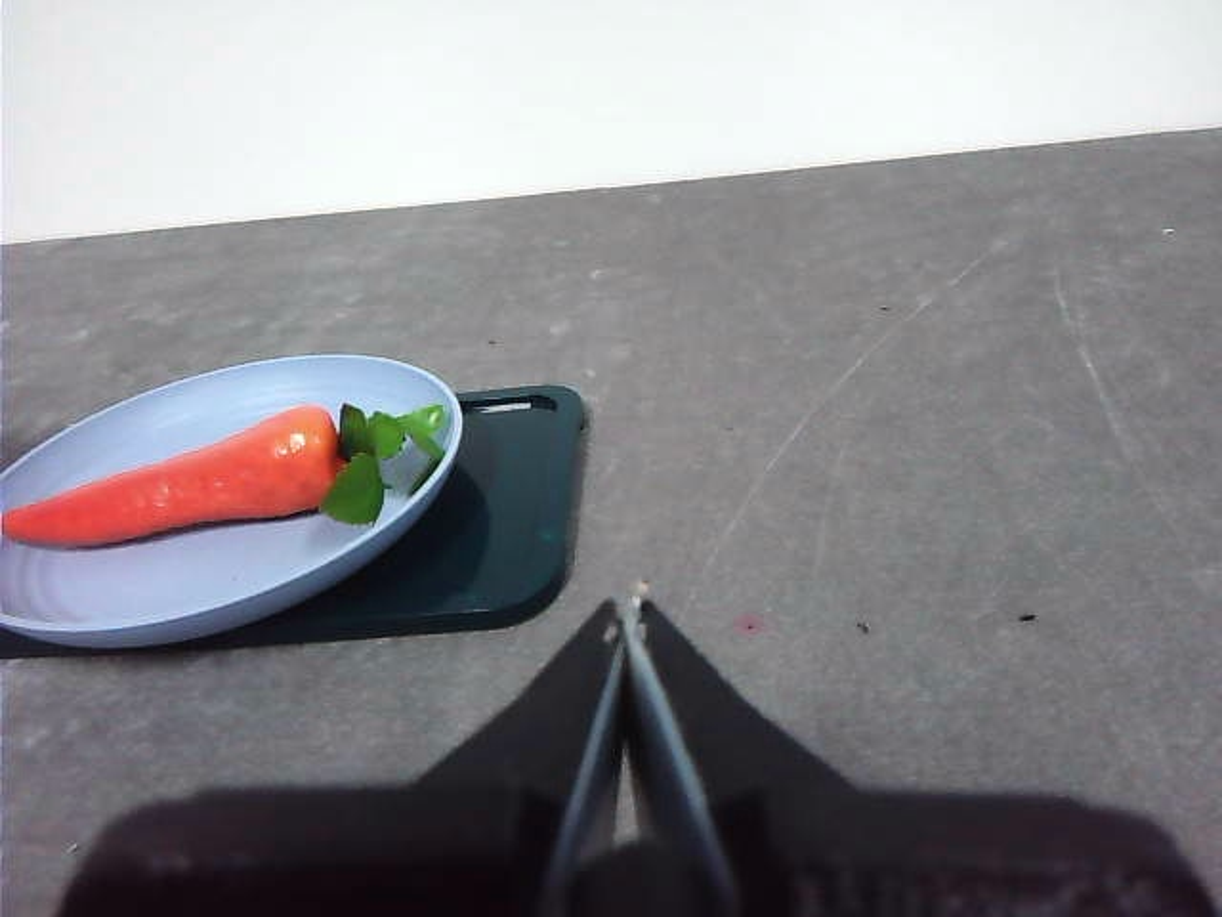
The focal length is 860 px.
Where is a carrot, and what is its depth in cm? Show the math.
Pixel: (273, 469)
Opposite edges: (63, 545), (338, 446)
Size in pixels = sqrt((338 - 63)**2 + (545 - 446)**2) = 292 px
Physical size ~ 11.9 cm
Depth = focal length * physical size / size in pixels = 860 * 11.9 / 292 = 35.0 cm
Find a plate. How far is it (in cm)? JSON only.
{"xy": [188, 583], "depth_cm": 33.9}
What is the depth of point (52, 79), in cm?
72.7
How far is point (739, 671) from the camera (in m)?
0.282
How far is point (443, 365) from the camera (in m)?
0.495
